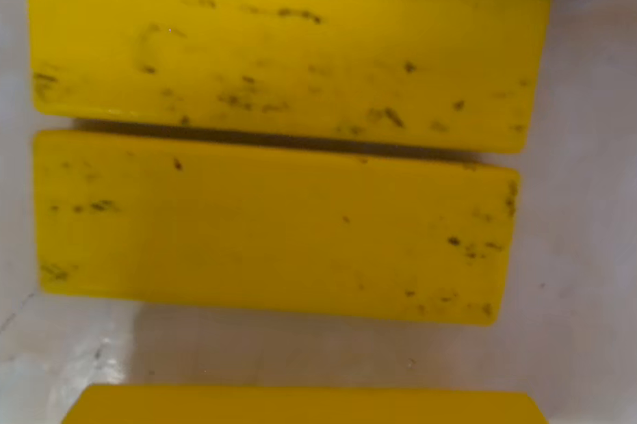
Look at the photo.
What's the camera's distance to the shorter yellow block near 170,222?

Depth: 9.0 cm.

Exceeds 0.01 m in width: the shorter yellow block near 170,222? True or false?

true

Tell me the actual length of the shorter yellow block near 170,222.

That's around 9.1 cm.

